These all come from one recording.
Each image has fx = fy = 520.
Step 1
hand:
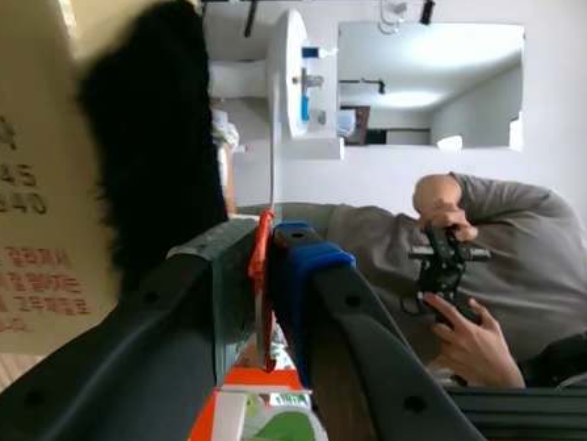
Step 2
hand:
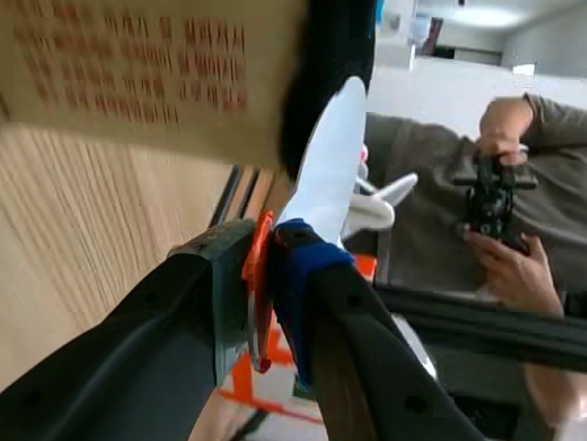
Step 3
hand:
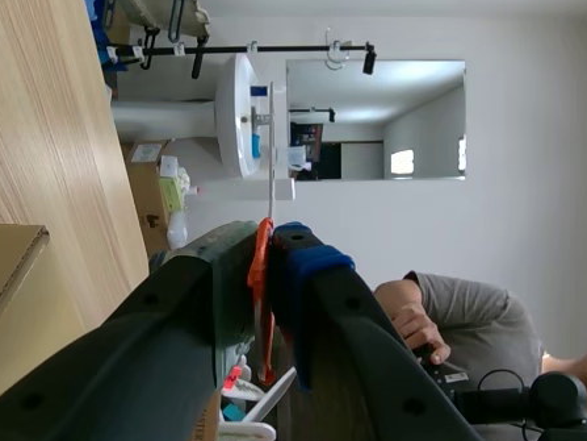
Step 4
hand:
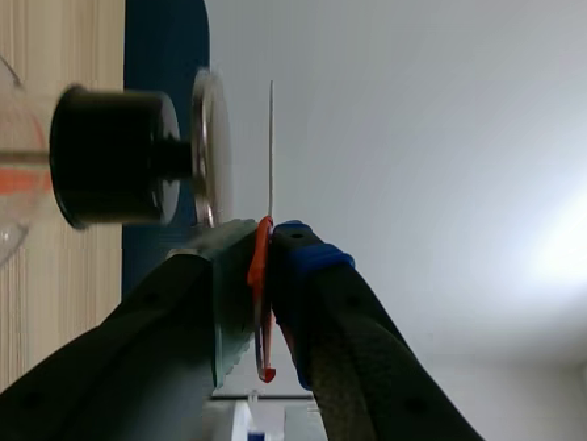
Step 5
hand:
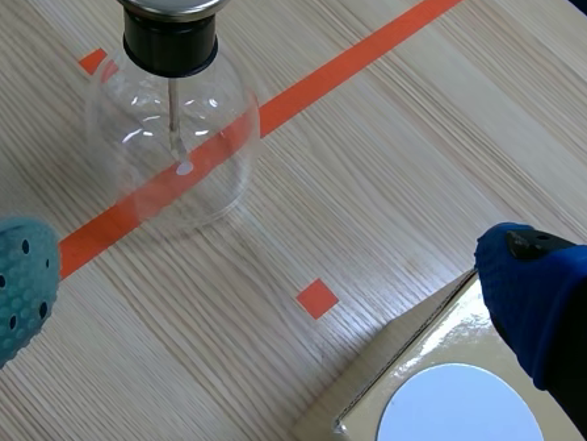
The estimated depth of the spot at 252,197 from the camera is 0.34 metres.
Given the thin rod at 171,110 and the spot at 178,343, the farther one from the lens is the spot at 178,343.
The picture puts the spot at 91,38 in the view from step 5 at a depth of 0.36 metres.
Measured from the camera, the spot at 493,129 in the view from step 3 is 2.47 metres away.
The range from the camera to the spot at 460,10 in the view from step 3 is 2.33 metres.
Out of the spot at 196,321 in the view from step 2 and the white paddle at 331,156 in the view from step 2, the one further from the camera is the white paddle at 331,156 in the view from step 2.
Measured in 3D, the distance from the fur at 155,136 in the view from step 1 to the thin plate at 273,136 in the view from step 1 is 2.19 metres.
